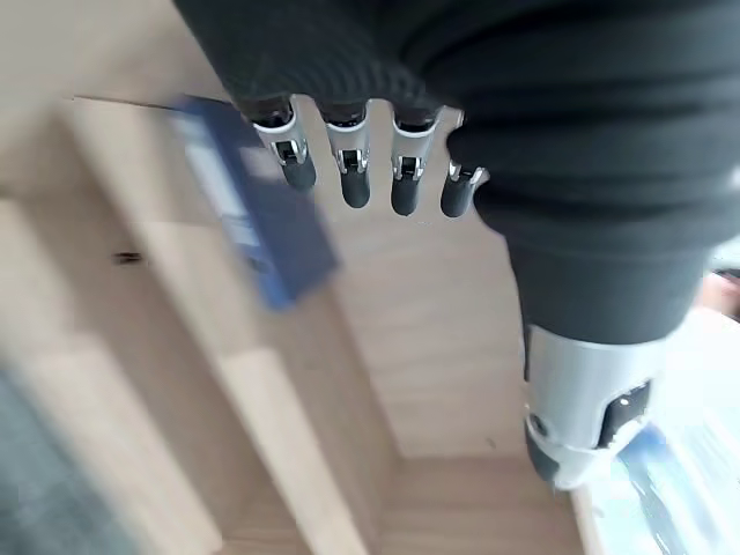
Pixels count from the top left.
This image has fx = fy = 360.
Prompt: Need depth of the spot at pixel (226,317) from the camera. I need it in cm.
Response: 45.0 cm

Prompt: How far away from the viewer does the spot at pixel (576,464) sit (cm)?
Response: 8.0 cm

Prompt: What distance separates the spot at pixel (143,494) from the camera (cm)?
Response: 68.5 cm

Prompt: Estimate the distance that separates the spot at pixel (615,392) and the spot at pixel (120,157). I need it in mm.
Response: 457 mm

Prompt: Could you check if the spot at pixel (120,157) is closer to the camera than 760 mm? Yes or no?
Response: Yes

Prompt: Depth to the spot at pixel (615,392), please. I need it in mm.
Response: 69 mm

